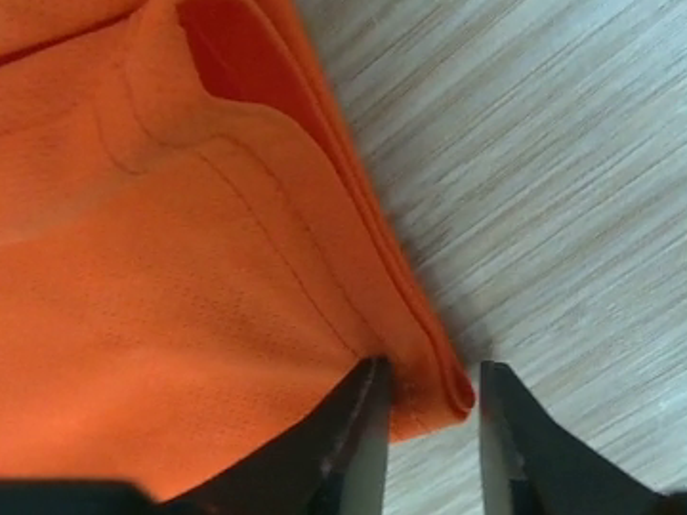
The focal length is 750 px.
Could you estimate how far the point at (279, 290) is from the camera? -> around 14.6 centimeters
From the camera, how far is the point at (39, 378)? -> around 16.5 centimeters
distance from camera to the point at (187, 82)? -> around 12.1 centimeters
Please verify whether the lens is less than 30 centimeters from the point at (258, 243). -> yes
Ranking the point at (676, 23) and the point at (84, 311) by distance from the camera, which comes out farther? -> the point at (84, 311)
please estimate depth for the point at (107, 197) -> around 14.1 centimeters
